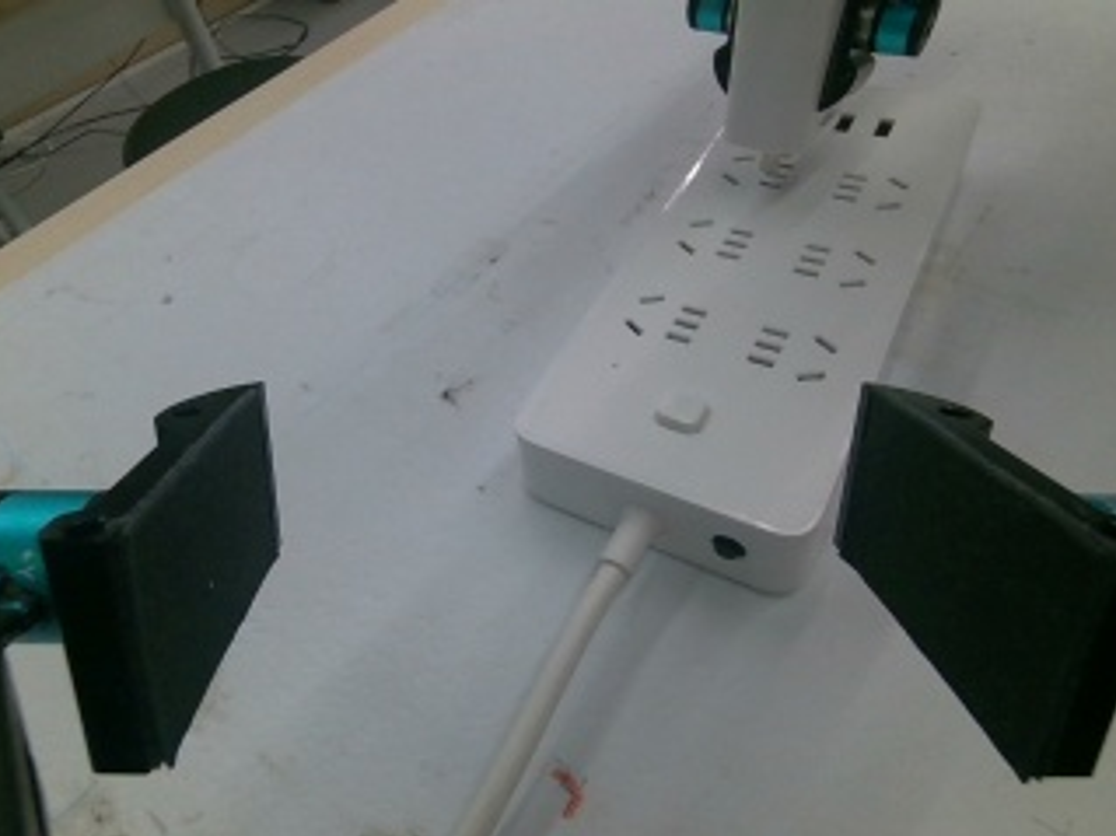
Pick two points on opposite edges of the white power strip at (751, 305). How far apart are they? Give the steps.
True size ≈ 8.1 cm
Opposite edges: (635, 263), (882, 352)
Apparent size = √((882 - 635)² + (352 - 263)²) = 263 px
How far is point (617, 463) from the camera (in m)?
0.20
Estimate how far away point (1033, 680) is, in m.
0.07
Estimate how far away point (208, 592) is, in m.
0.08
